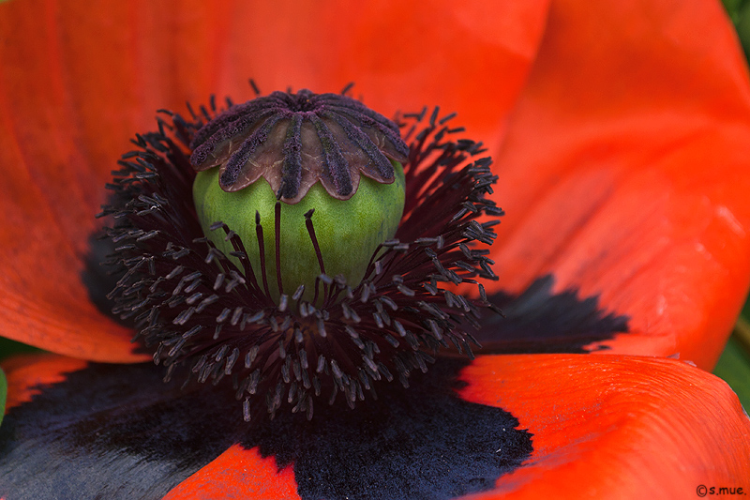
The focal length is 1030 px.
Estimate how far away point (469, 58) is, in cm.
14.2
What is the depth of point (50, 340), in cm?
10.4
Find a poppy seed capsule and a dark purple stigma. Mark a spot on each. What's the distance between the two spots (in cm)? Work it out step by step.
Poppy seed capsule: at (307, 180), depth ≈ 9.7 cm
Dark purple stigma: at (299, 145), depth ≈ 9.9 cm
Gap in the image plane ≈ 0.4 cm
Depth gap = 9.9 - 9.7 = 0.2 cm
Straight-line distance = √(gap in the image plane² + depth gap²) = √(0.4² + 0.2²) = 0.4 cm
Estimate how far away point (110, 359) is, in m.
0.106
